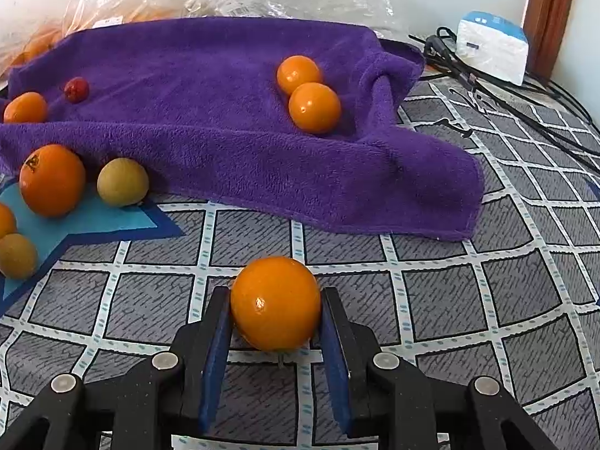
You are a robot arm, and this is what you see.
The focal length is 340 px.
### Determine whether the smaller orange @ <276, 303> is narrower than 6 centimetres. Yes or no?
Yes

### Distance of the smaller orange @ <276, 303> from the lens in cm? Roughly is fine. Say it as you would aloud.
Ten centimetres

